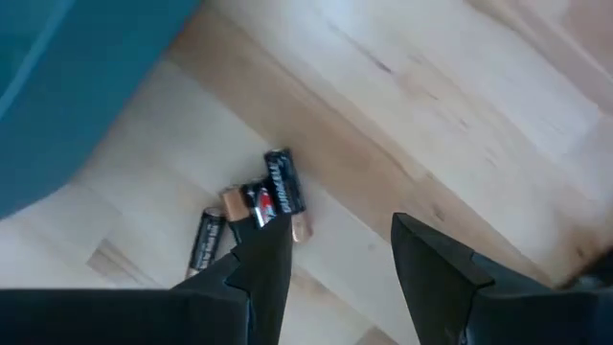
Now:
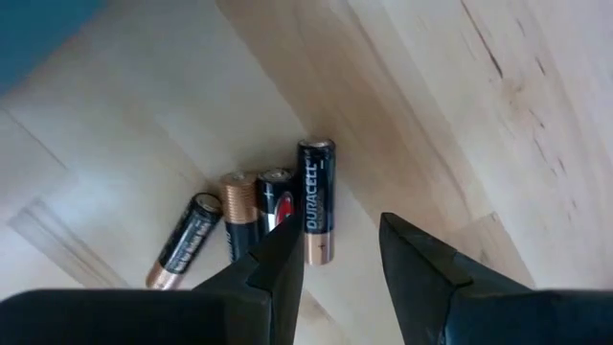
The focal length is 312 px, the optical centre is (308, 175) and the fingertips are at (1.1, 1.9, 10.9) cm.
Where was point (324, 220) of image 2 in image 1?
[295, 204]
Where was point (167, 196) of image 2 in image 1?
[185, 216]
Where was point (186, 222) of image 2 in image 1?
[201, 229]
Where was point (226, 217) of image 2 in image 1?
[228, 218]
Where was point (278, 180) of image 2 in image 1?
[256, 182]
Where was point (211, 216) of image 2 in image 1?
[217, 219]
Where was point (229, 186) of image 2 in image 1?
[224, 194]
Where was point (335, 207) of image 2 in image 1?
[302, 193]
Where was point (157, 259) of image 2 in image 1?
[189, 262]
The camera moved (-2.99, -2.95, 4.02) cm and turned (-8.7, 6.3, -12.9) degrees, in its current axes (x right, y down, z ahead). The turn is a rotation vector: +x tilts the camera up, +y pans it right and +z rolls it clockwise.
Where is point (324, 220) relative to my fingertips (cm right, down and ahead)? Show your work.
Same point in image 1: (295, 204)
Lens distortion: small
With the camera's turn undone = (295, 204) rotated by (8.7, -6.3, 12.9) degrees = (260, 149)
Parallax in y = 149 - 220 = -71 px
Pixels from centre = 149 - 175 = -26 px
Depth = (focal length * move down - pixels from centre * move ahead) / parallax = (312 * (-2.95) - (-26) * 4.02) / (-71) = (-920.4 - (-104.52)) / (-71) = -815.88 / (-71) = 11.5 cm
Right of the camera = (x - centre x) * depth / focal length = (324 - 308) * 11.5 / 312 = 0.6 cm
Down from the camera = (y - centre y) * depth / focal length = (220 - 175) * 11.5 / 312 = 1.7 cm
Offset = (right, down, depth) - fingertips = (0.6, 1.7, 11.5) - (1.1, 1.9, 10.9) = (-0.5, -0.2, 0.6) cm
Between the fingers? maybe
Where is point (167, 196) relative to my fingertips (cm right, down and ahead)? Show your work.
Same point in image 1: (185, 216)
Lens distortion: small
With the camera's turn undone = (185, 216) rotated by (8.7, -6.3, 12.9) degrees = (143, 136)
Parallax in y = 136 - 196 = -60 px
Pixels from centre = 136 - 175 = -39 px
Depth = (focal length * move down - pixels from centre * move ahead) / parallax = (312 * (-2.95) - (-39) * 4.02) / (-60) = (-920.4 - (-156.78)) / (-60) = -763.62 / (-60) = 12.7 cm
Right of the camera = (x - centre x) * depth / focal length = (167 - 308) * 12.7 / 312 = -5.7 cm
Down from the camera = (y - centre y) * depth / focal length = (196 - 175) * 12.7 / 312 = 0.9 cm
Offset = (right, down, depth) - fingertips = (-5.7, 0.9, 12.7) - (1.1, 1.9, 10.9) = (-6.8, -1.0, 1.8) cm
Between the fingers? no
